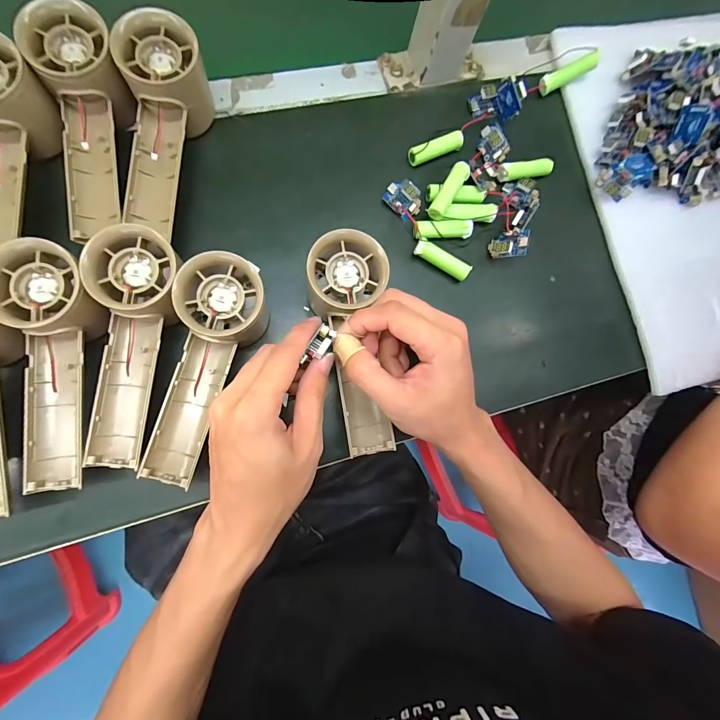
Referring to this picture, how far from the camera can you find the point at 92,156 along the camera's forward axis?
26.3 centimetres

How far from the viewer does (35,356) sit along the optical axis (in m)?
0.230

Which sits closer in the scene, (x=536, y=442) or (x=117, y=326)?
(x=117, y=326)

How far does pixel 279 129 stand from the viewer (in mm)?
315

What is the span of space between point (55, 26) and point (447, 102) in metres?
0.309

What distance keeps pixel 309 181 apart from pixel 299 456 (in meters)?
0.238

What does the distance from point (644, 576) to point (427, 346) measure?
1524 millimetres

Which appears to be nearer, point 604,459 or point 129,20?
point 129,20

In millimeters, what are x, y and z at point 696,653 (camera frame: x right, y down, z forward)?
(225, 197, 242)

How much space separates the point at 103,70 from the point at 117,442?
259mm

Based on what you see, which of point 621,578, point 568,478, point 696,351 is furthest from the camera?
point 568,478

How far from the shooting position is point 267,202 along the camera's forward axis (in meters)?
0.306

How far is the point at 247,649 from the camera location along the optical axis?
309 millimetres

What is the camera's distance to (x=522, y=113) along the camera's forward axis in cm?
36.1

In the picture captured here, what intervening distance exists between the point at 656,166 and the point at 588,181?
53 mm

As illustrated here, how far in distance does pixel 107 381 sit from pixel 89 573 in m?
0.882

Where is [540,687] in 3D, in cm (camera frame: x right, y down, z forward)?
(11.6, 21.1, 22.8)

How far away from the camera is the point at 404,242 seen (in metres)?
0.315

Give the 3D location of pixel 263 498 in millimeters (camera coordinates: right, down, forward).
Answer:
(-55, 78, 196)

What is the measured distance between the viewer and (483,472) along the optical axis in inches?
10.35

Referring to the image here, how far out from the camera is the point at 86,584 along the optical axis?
792mm

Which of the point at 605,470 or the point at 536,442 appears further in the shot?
the point at 536,442

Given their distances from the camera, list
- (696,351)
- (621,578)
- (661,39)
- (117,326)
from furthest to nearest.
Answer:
1. (661,39)
2. (696,351)
3. (621,578)
4. (117,326)
